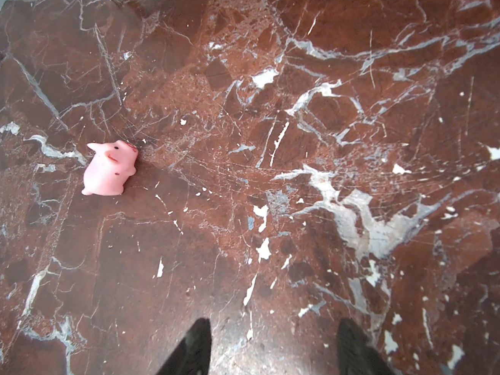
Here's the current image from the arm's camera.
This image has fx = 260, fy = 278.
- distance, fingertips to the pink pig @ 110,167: 7 in
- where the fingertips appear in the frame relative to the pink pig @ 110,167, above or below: below
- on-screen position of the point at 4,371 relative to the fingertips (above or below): below
